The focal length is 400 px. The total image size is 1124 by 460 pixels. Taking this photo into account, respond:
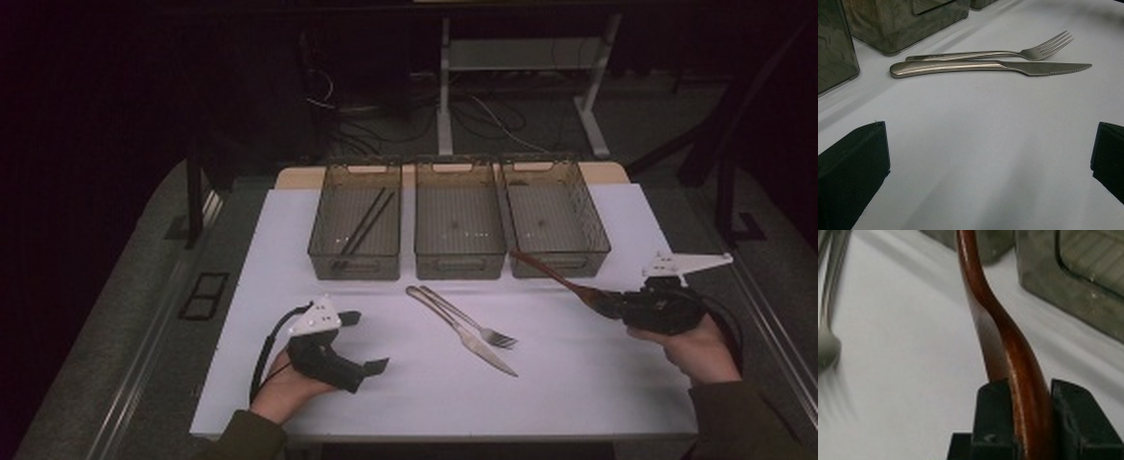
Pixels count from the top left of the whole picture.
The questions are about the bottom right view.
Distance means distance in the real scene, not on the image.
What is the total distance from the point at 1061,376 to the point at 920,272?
122 mm

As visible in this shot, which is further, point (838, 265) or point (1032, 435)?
point (838, 265)

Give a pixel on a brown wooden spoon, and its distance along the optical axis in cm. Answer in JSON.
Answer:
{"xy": [1001, 345], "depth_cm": 10.0}

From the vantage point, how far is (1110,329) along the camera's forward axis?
0.205m

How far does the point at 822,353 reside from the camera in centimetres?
23.5

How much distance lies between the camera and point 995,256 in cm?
25.6

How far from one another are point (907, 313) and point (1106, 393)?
0.415 feet

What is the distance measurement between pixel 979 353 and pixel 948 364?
0.059 ft

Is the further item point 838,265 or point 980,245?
point 838,265

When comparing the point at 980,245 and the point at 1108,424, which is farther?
the point at 980,245

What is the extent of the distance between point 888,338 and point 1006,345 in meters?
0.151

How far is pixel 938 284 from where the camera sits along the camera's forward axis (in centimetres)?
25.8

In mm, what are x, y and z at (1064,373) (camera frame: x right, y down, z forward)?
(48, 14, 200)

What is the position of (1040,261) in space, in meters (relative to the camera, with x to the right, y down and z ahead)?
(0.038, -0.044, 0.214)

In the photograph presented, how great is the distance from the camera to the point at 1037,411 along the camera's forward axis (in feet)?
0.280

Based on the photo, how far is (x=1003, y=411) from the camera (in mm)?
85

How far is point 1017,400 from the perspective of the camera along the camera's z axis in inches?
3.45

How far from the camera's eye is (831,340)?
0.791 ft
